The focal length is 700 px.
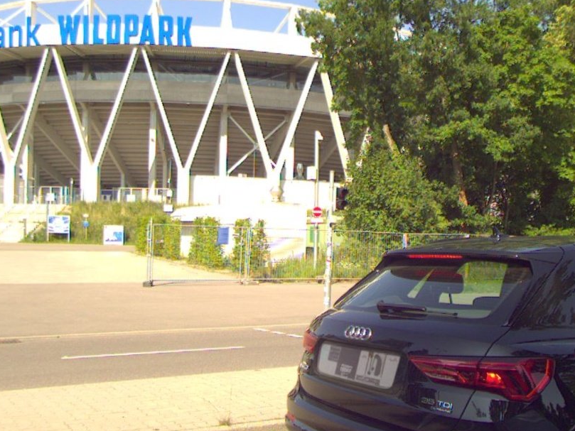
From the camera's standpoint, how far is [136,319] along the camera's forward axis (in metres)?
14.5

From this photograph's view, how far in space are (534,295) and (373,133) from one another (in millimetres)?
37199

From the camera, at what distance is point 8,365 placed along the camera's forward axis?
8813 millimetres

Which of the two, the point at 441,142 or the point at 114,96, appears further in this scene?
the point at 114,96

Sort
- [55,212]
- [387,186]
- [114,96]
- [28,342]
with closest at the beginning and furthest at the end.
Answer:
[28,342]
[387,186]
[55,212]
[114,96]

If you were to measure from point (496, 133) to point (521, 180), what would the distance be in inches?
378

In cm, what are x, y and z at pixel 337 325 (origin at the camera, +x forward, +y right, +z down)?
(351, 25, 54)

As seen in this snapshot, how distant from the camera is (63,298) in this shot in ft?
57.7

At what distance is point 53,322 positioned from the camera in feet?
45.3

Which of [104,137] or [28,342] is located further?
[104,137]

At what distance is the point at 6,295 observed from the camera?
17.6 meters

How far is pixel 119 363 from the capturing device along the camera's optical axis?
8.80 m

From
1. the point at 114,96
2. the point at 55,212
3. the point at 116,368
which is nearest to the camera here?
the point at 116,368

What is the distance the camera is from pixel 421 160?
116ft

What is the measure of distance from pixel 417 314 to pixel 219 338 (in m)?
9.02

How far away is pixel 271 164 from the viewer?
3105 inches

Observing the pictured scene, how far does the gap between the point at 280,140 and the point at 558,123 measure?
155 ft

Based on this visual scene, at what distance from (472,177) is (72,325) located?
26.4 metres

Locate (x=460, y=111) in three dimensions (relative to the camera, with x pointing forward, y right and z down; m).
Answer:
(31.11, 7.63, -4.41)

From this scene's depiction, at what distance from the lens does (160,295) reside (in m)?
18.9

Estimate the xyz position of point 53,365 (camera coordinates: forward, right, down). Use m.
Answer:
(8.69, -2.94, 1.82)

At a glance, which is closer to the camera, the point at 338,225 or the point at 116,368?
the point at 116,368

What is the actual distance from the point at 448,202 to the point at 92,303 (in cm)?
2075
